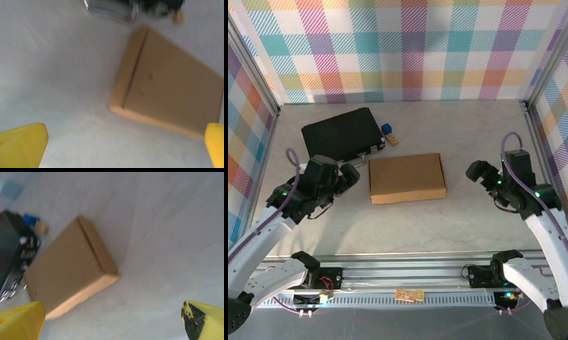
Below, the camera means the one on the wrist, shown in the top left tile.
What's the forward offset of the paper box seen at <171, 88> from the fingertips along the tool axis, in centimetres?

19.2 centimetres

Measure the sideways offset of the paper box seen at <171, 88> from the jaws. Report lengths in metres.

0.090 metres right

